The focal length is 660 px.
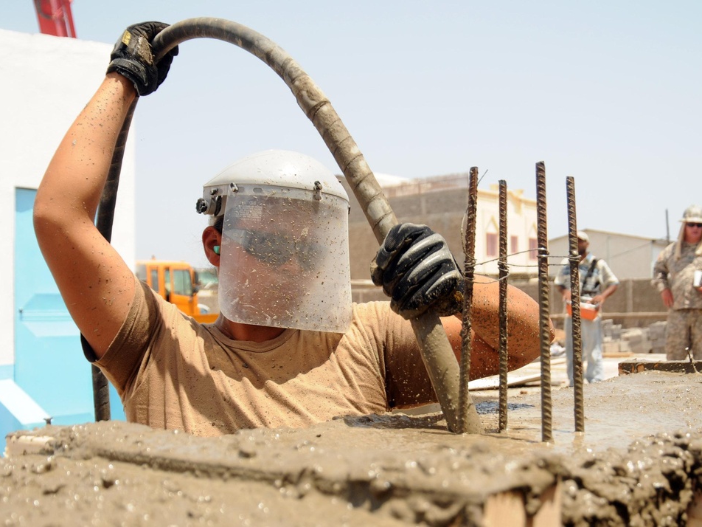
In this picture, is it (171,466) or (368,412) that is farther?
(368,412)

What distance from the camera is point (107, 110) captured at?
215 cm

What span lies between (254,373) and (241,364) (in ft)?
0.19

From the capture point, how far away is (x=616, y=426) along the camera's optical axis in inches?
65.2

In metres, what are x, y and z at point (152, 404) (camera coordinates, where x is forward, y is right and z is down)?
(2.05, -0.62, 0.44)

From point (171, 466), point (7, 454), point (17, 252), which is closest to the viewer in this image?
point (171, 466)

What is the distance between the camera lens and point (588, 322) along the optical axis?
6911 mm

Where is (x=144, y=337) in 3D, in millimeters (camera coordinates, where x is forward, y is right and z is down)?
(2130, -671, 240)

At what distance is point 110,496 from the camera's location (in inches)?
43.4

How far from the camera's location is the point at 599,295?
23.1 feet

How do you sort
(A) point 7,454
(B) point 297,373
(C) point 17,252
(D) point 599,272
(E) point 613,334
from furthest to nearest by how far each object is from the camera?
(E) point 613,334
(D) point 599,272
(C) point 17,252
(B) point 297,373
(A) point 7,454

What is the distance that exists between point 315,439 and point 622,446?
64 centimetres

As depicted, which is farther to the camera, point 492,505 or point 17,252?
point 17,252

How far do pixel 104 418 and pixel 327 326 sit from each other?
48.2 inches

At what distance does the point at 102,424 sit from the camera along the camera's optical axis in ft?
4.68

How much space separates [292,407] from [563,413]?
83 cm

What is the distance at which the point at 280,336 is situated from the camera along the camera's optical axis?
2286 mm

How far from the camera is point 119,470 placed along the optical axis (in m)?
1.22

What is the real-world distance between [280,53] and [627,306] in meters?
15.0

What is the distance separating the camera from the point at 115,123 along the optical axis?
2.16 metres

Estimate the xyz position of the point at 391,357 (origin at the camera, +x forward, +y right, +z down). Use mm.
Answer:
(2349, 144, 337)

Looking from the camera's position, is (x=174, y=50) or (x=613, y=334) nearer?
(x=174, y=50)

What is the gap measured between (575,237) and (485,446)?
0.68m
